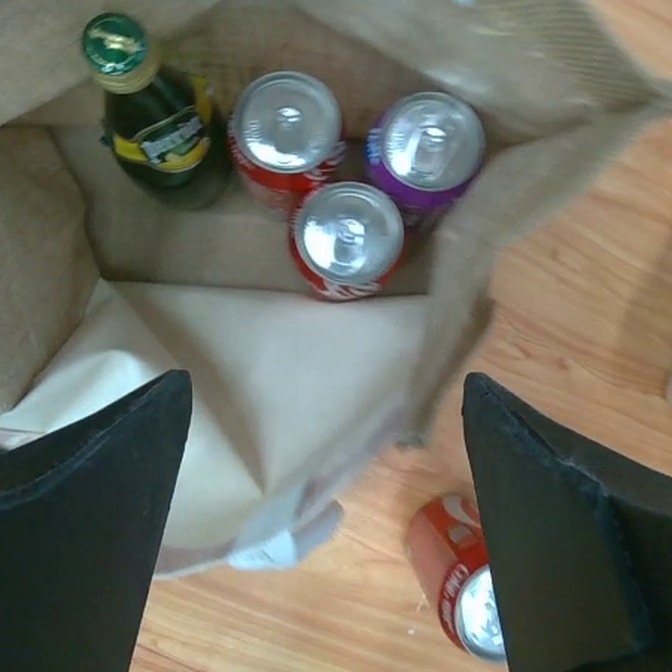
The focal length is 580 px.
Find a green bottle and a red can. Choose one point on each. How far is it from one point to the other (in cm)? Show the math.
Green bottle: at (155, 122), depth ≈ 27.3 cm
Red can: at (283, 128), depth ≈ 29.9 cm
Offset across the image ≈ 5.8 cm
Depth offset = 29.9 - 27.3 = 2.6 cm
Total distance = sqrt(offset across the image^2 + depth offset^2) = sqrt(5.8^2 + 2.6^2) = 6.4 cm
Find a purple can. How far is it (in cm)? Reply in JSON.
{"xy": [426, 143], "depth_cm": 30.8}
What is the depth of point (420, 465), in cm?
42.0
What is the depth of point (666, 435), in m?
0.442
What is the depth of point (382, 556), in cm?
41.5
